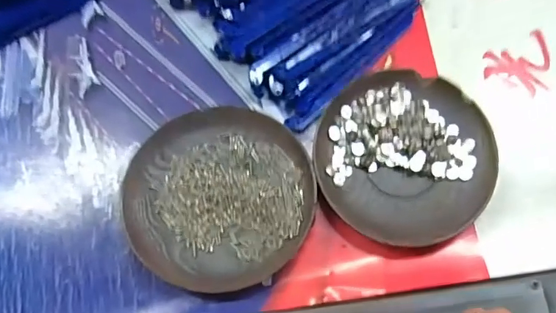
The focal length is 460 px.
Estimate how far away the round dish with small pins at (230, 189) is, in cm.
29.5
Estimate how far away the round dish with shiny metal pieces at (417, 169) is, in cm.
30.3
